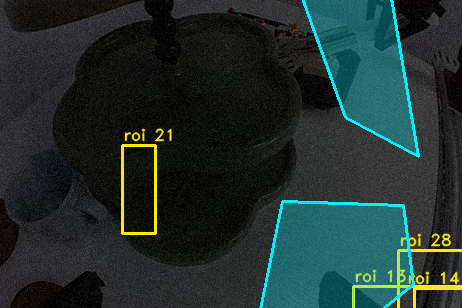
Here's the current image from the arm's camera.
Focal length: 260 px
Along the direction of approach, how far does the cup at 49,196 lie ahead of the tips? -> approx. 15.1 centimeters
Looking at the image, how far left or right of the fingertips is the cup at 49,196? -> 18.9 centimeters to the left
